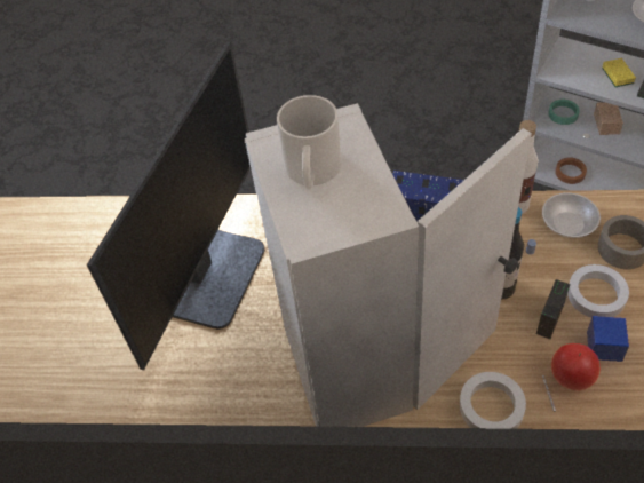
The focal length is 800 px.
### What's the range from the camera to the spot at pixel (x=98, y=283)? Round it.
1.2 metres

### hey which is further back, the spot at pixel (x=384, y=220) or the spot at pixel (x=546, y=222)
the spot at pixel (x=546, y=222)

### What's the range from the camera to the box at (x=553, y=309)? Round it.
1.4 metres

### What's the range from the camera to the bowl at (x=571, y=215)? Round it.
1.6 metres

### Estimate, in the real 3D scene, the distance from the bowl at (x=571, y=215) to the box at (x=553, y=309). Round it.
0.3 metres

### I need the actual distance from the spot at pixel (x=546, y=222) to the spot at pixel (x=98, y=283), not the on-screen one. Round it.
0.9 metres

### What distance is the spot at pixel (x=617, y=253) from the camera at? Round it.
1.5 metres

